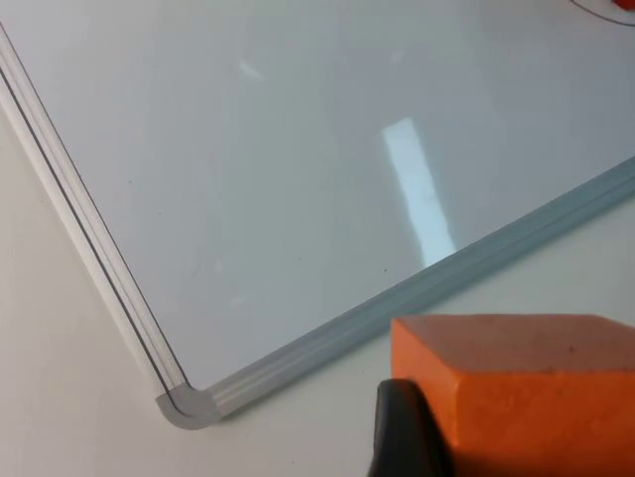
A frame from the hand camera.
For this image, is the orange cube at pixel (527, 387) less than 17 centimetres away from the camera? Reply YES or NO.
YES
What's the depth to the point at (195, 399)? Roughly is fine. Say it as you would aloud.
thirty-one centimetres
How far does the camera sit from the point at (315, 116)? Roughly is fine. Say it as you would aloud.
thirty-three centimetres
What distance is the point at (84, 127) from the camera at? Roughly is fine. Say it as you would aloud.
thirty-one centimetres
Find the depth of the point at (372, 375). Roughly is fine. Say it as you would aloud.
thirty-three centimetres
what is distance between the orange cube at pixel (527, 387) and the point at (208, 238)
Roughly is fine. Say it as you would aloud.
twenty-four centimetres
